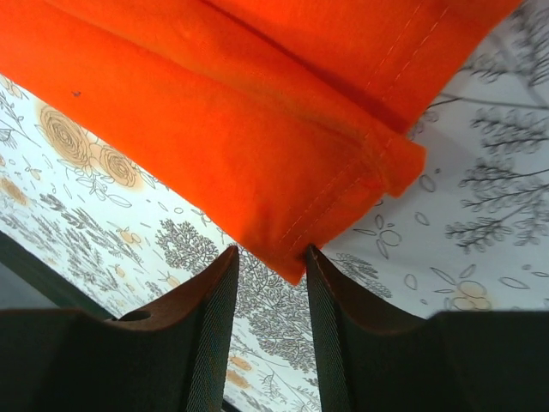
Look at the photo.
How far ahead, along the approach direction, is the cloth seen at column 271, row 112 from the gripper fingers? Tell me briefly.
Still 0.024 m.

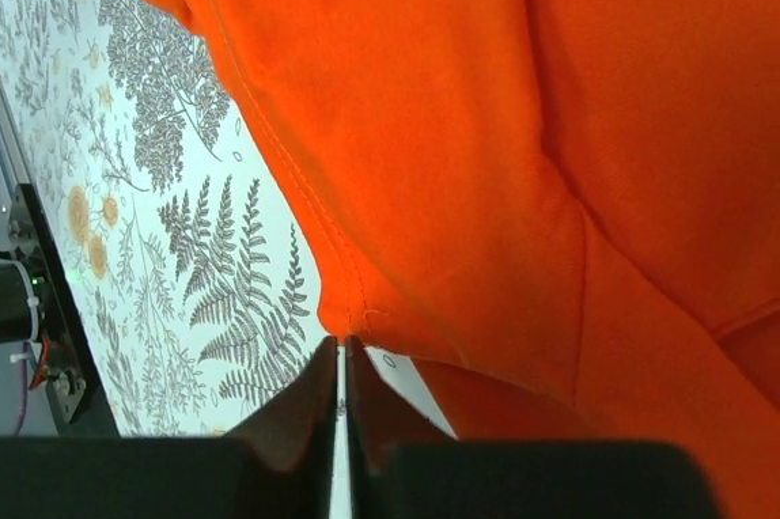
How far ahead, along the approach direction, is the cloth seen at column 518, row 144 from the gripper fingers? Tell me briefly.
Still 0.015 m.

